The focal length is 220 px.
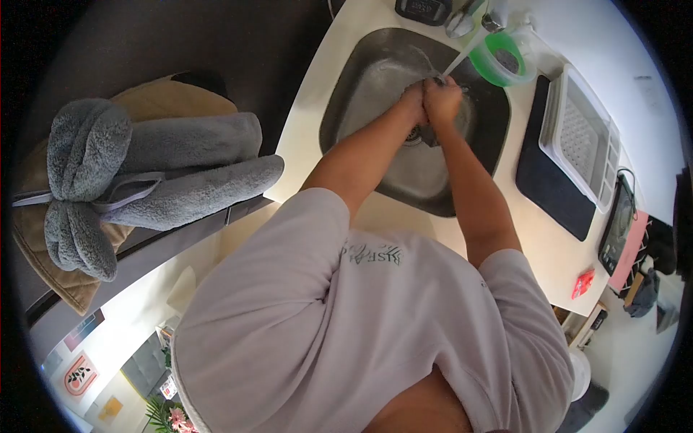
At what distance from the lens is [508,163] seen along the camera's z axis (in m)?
0.39

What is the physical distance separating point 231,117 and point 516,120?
0.54 meters

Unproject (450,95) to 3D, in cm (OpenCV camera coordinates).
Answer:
(17.6, -23.1, 31.8)

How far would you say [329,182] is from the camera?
0.949 ft

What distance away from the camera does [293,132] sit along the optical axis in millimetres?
405

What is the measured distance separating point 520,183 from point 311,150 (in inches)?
17.92

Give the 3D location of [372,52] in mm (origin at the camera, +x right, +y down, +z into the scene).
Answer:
(53, -446, 444)

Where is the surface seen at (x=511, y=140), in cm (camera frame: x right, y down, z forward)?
(35.7, -18.9, 37.7)

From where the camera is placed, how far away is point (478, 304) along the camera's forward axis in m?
0.19

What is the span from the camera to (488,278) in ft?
0.79

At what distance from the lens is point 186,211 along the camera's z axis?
0.16 metres

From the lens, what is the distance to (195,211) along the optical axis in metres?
0.17

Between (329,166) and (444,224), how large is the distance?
293 millimetres

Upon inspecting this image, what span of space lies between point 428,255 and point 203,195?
0.25 metres

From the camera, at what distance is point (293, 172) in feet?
1.40

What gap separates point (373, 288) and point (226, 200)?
0.587 ft

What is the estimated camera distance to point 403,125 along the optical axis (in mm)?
339
